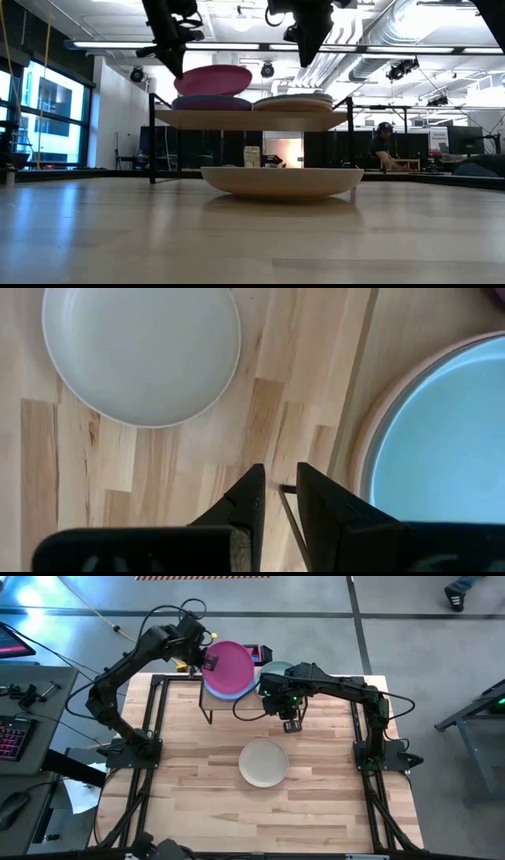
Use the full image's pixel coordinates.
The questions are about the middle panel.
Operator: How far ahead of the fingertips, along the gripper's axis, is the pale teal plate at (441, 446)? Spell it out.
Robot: Seven centimetres.
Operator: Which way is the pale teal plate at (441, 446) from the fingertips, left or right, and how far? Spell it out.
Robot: Right by twelve centimetres.
